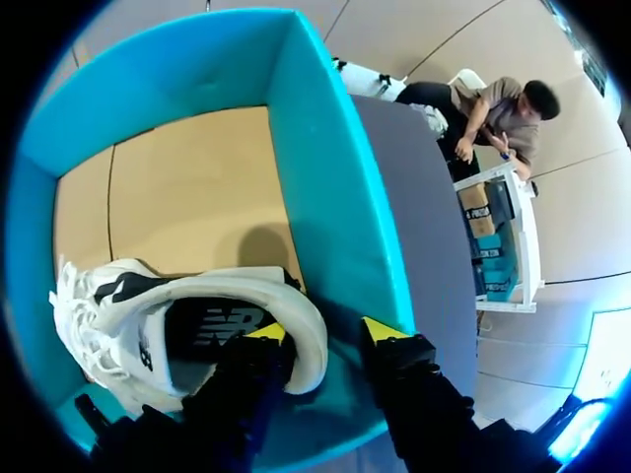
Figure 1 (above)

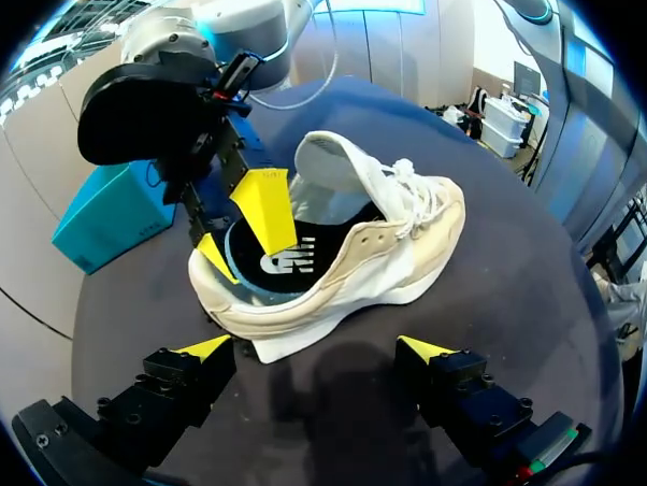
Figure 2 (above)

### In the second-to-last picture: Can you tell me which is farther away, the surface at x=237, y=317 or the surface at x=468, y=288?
The surface at x=468, y=288

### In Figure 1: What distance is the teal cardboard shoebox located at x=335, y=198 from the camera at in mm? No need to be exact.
111 mm

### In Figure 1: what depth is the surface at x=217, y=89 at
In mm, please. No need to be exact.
149 mm

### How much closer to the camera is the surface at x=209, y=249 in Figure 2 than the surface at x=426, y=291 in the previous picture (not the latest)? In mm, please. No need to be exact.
149 mm

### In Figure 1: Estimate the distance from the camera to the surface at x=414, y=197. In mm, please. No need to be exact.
288 mm

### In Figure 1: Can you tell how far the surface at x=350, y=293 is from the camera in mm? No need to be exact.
120 mm

